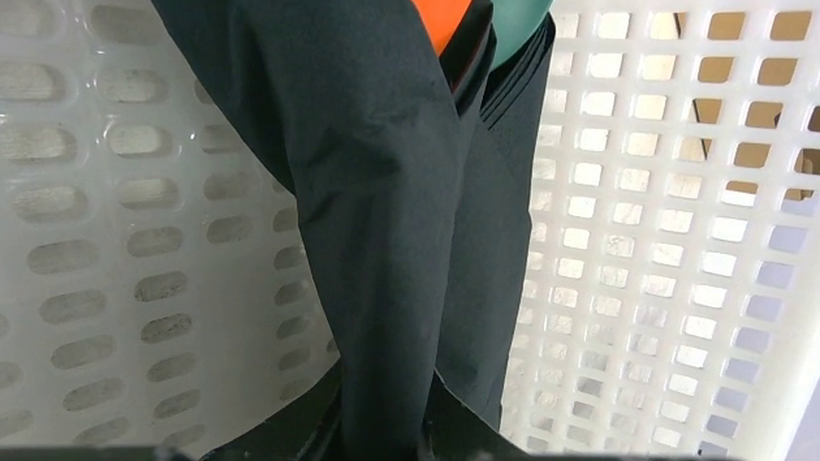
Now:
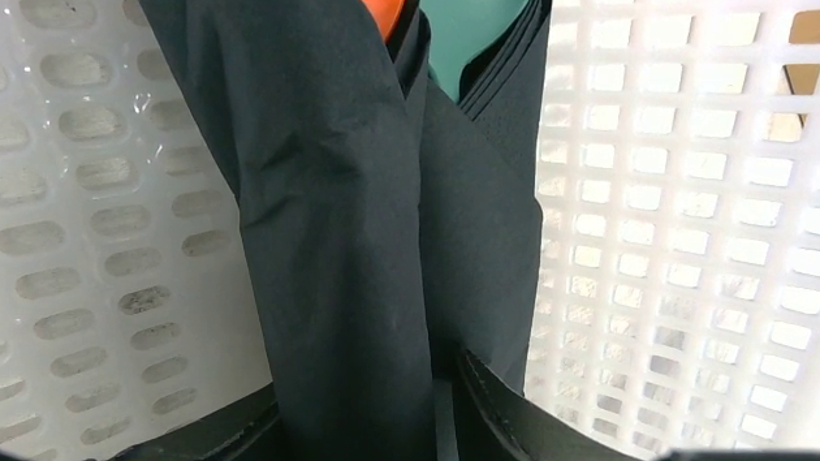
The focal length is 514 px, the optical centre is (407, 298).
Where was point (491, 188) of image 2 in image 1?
[490, 199]
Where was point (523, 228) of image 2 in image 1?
[511, 241]
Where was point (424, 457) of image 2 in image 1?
moved
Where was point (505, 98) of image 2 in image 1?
[510, 114]
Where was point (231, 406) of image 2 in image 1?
on the gripper
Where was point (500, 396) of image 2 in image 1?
on the gripper
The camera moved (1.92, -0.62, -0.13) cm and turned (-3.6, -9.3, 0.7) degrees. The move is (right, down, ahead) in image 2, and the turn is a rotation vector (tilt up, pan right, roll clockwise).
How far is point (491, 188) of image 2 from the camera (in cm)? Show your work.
In image 1: (490, 199)
Lens distortion: small
Without the rotation = (490, 199) rotated by (3.6, 9.3, -0.7) degrees = (579, 159)
Shift in x = 579 - 491 = 88 px
Pixels from centre = 579 - 407 = 172 px
Depth = (focal length * move right - pixels from centre * move ahead) / shift = (514 * 1.92 - 172 * (-0.13)) / 88 = (986.88 - (-22.36)) / 88 = 1009.24 / 88 = 11.5 cm
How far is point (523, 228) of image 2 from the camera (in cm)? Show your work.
In image 1: (511, 241)
Lens distortion: small
Without the rotation = (511, 241) rotated by (3.6, 9.3, -0.7) degrees = (602, 203)
Shift in x = 602 - 523 = 79 px
Pixels from centre = 602 - 407 = 195 px
Depth = (focal length * move right - pixels from centre * move ahead) / shift = (514 * 1.92 - 195 * (-0.13)) / 79 = (986.88 - (-25.35)) / 79 = 1012.23 / 79 = 12.8 cm
